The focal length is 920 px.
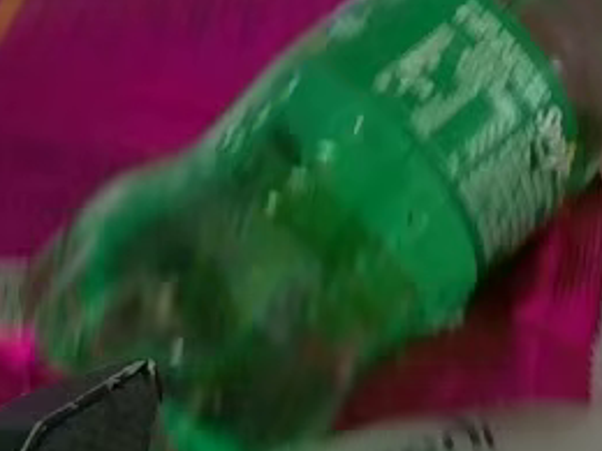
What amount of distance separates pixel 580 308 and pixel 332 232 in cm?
5.3

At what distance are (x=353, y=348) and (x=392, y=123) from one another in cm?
3.7

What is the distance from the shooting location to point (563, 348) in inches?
6.39

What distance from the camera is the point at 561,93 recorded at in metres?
0.16

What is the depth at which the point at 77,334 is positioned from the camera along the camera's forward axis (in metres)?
0.15

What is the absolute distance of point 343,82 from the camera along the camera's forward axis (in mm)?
152

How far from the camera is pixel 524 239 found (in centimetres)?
16.7

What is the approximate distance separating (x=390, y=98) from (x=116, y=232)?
5.0 centimetres

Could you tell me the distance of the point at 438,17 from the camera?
0.513 feet

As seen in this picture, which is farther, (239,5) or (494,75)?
(239,5)

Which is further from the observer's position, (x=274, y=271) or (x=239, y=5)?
(x=239, y=5)

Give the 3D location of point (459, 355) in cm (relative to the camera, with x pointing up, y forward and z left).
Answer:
(-2.4, 16.9, -3.0)

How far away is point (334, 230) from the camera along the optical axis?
0.14 metres

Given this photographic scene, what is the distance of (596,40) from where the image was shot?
16.8 centimetres

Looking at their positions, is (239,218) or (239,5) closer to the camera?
(239,218)

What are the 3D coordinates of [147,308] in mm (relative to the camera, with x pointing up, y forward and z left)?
(-13, 147, 24)

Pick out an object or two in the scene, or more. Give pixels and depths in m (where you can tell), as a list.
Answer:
- magenta packet (10, 89)
- green bottle (380, 206): 0.145 m
